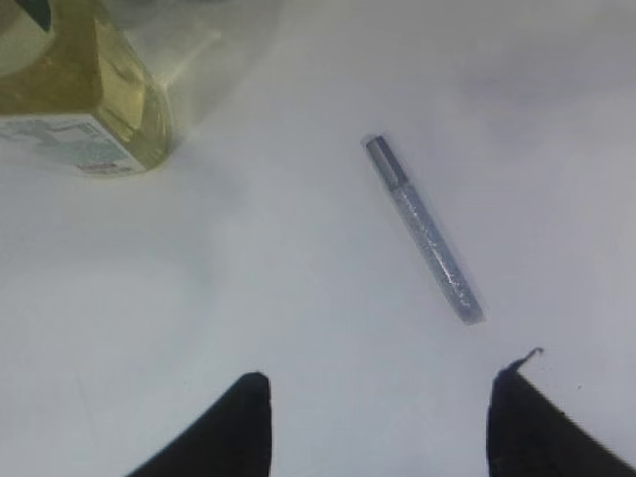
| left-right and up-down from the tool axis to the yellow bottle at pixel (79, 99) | 11 cm left, 5 cm up |
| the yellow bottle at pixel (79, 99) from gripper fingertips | 17 cm |
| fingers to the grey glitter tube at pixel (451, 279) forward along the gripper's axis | 22 cm |
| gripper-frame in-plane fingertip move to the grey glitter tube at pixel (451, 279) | 5 cm right, 6 cm down |
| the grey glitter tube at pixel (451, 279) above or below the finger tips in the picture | above |
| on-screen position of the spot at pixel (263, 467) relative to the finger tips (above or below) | below |
